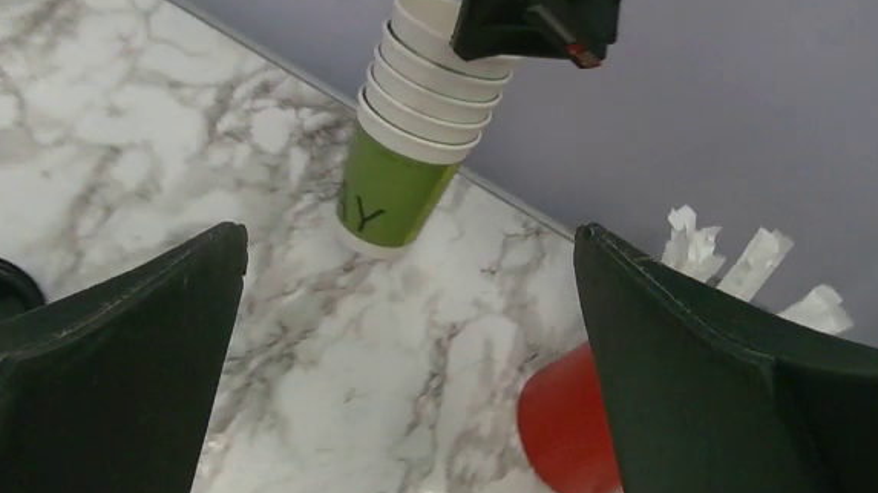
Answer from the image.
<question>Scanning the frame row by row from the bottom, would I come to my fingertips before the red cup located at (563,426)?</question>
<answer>nope</answer>
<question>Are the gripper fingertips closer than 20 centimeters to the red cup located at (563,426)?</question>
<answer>nope</answer>
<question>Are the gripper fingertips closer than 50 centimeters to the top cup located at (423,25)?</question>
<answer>yep</answer>
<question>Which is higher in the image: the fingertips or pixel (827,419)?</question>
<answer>the fingertips</answer>
